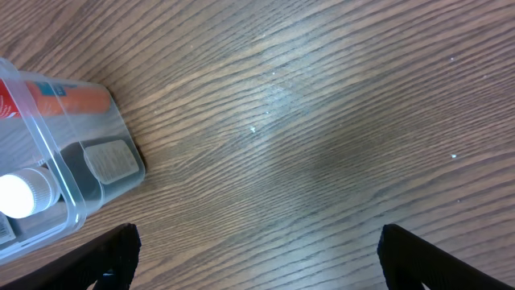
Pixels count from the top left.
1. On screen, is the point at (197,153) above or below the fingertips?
above
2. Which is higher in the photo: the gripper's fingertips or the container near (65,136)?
the container near (65,136)
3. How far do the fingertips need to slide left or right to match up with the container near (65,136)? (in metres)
0.143 metres left
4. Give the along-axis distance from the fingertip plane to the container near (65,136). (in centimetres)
~10.6 centimetres
